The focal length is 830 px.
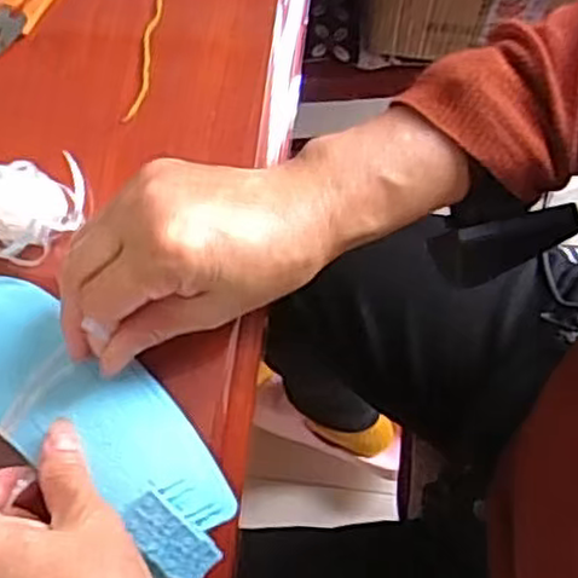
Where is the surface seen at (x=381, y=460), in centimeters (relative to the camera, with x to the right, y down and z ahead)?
(11.2, 20.6, 101.2)

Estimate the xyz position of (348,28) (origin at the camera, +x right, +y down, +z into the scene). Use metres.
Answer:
(0.055, -0.240, 0.755)

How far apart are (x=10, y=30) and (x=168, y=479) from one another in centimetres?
26.6

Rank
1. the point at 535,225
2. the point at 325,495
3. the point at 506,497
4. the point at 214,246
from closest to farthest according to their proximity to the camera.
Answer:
1. the point at 214,246
2. the point at 535,225
3. the point at 506,497
4. the point at 325,495

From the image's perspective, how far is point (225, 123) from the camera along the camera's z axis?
441mm

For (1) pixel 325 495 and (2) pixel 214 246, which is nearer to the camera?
(2) pixel 214 246

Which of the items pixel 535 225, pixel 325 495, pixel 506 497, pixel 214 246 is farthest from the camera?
pixel 325 495

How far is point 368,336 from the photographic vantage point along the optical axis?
0.622 metres

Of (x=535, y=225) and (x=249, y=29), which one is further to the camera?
(x=249, y=29)

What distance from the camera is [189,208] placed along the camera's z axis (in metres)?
0.339

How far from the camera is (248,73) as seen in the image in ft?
1.476

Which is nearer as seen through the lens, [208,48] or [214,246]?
[214,246]

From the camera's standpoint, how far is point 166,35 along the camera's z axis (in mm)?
458

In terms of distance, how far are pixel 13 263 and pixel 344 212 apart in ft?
0.570

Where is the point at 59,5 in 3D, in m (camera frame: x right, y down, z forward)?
(-0.130, -0.161, 0.465)

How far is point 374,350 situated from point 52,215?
28.8 cm

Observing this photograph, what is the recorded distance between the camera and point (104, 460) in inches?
14.45

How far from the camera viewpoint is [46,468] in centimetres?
35.8

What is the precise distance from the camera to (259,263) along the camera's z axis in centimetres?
34.8

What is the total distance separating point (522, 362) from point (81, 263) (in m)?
0.298

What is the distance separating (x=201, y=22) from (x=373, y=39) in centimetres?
30.3

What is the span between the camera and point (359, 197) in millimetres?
366

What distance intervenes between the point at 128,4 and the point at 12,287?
17.6 centimetres
